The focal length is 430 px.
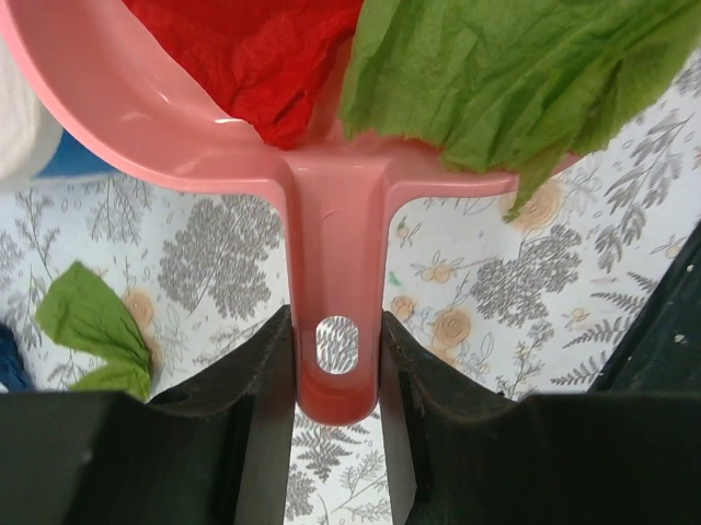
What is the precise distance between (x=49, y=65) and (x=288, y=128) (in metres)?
0.055

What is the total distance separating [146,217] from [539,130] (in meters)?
0.303

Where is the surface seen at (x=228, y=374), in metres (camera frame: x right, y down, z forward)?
(-0.023, 0.022, 0.088)

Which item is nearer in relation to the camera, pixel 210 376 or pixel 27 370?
pixel 210 376

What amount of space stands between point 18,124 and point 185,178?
17.0cm

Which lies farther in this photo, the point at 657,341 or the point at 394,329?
the point at 657,341

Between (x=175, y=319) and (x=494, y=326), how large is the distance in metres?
0.249

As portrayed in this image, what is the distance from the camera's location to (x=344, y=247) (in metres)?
0.123

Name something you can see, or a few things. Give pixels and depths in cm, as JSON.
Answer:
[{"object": "green scrap", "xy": [493, 77], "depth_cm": 9.3}, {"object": "pink dustpan", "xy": [164, 120], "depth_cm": 12.2}, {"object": "red scrap", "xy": [263, 55], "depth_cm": 10.0}]

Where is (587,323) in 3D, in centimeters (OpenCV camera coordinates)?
(17.9, 4.1, 31.0)

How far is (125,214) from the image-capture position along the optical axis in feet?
1.075

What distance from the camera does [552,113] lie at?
90 millimetres

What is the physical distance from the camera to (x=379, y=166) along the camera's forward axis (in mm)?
112

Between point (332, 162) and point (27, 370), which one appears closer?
point (332, 162)

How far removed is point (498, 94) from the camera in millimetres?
92

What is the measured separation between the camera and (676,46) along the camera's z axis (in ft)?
0.267

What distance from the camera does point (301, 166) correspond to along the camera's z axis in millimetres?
112

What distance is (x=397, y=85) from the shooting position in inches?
3.91
